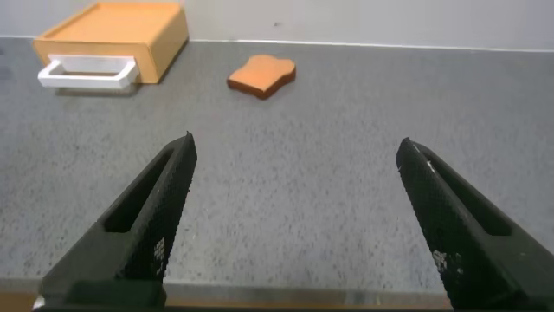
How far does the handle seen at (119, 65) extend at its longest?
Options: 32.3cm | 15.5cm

15.5cm

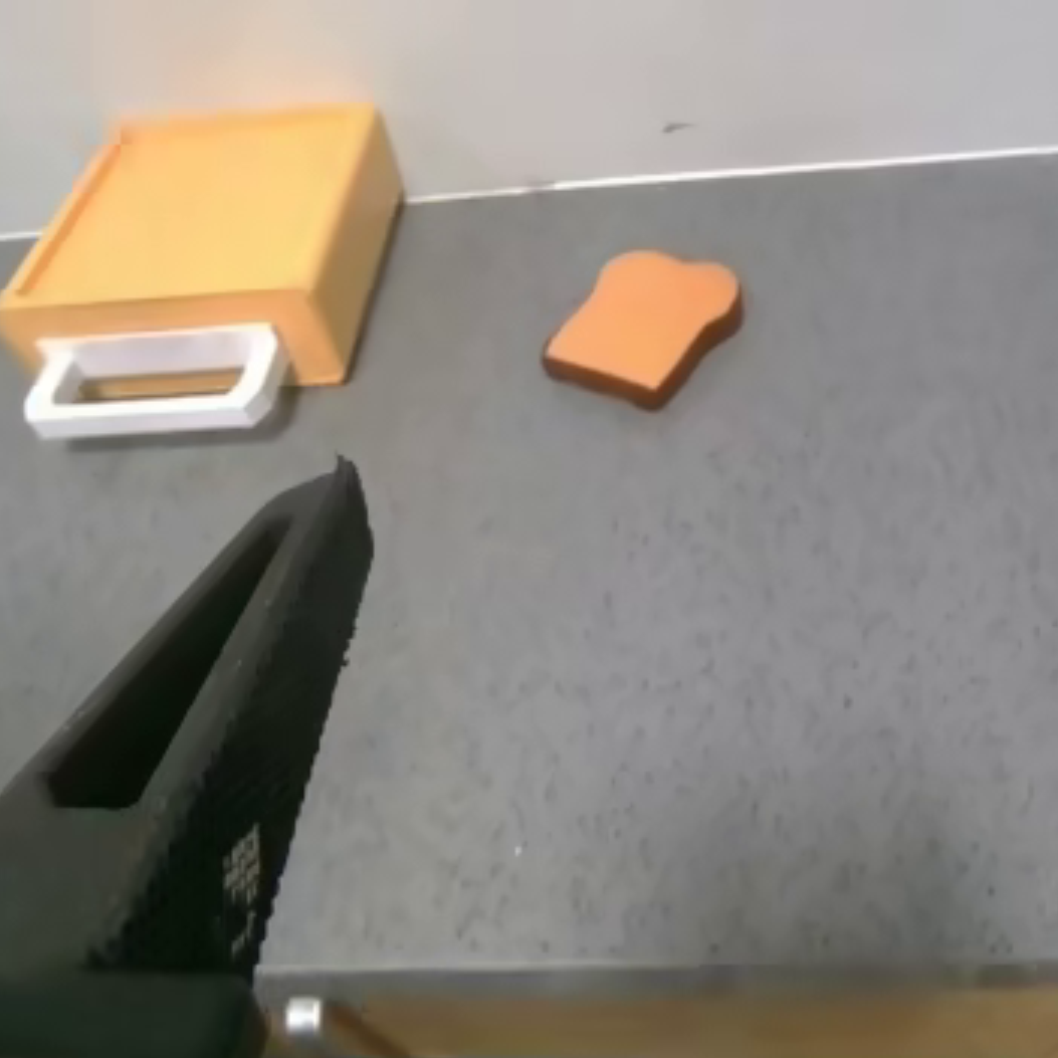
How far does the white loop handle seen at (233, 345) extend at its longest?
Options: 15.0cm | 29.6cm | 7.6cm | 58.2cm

15.0cm

